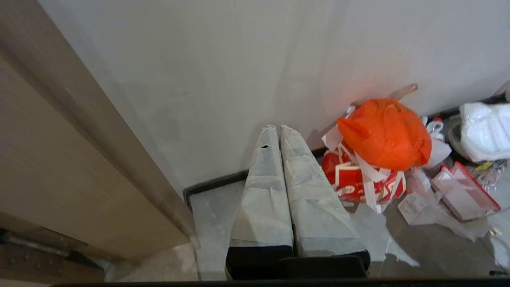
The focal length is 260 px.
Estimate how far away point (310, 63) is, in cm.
55.8
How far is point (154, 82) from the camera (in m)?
0.481
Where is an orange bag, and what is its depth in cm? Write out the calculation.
Location: (383, 130)
Endpoints: (365, 102), (406, 169)
Size in the image = √((406 - 365)² + (169 - 102)²) = 79 px
True size ≈ 19.8 cm
Distance from the camera = focal length × true size / size in the image = 260 × 19.8 / 79 = 65.2 cm
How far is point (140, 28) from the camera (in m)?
0.393
